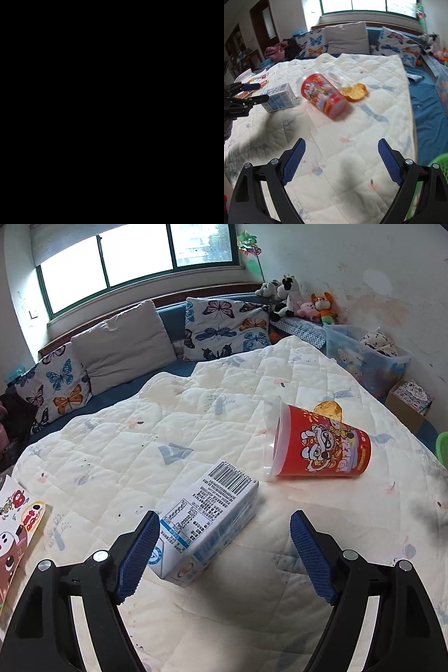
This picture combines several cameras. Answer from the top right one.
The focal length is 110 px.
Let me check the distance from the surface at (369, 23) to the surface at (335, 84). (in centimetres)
166.2 centimetres
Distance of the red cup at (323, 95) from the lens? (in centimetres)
22.1 centimetres
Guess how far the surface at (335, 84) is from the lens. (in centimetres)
33.0 centimetres
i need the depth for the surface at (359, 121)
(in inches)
9.3 inches
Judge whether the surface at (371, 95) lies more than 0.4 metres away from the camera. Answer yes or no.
no
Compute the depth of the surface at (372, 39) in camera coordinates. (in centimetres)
112.5 centimetres
